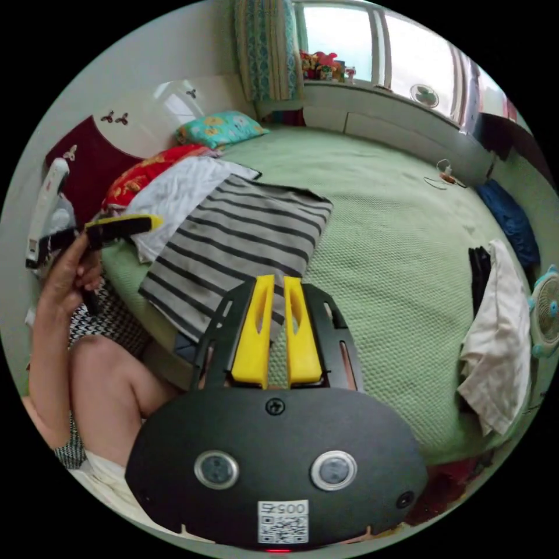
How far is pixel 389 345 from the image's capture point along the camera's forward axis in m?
0.220

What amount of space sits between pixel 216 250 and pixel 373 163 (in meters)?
0.887

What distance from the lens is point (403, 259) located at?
0.304 meters

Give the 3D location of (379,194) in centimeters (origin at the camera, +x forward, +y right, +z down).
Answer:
(43.4, 32.4, -28.4)

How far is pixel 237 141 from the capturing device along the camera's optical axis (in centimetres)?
88.2

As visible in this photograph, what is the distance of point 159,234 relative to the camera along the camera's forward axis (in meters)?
0.361

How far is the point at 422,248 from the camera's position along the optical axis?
0.314m

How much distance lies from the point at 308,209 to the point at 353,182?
0.270 m

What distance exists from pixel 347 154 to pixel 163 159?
1.000m

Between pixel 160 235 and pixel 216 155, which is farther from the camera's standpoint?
pixel 216 155

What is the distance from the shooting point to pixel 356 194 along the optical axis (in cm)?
43.3

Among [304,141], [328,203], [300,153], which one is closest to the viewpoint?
[328,203]

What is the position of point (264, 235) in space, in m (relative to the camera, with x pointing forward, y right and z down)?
(0.339, -0.036, -0.098)

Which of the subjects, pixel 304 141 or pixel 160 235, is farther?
pixel 304 141

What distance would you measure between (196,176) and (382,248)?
0.599m

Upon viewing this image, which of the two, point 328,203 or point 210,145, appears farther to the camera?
point 210,145

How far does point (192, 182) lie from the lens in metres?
0.428

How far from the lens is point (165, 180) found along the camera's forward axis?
0.417 metres

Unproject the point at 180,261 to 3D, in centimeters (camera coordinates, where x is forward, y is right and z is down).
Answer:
(32.3, -22.5, -4.4)

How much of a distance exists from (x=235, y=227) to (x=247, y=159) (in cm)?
59.0

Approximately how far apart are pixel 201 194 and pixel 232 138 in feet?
2.764

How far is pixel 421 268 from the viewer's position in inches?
11.26

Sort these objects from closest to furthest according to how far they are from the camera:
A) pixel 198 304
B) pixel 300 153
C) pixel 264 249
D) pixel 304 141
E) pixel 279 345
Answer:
pixel 279 345 → pixel 198 304 → pixel 264 249 → pixel 300 153 → pixel 304 141
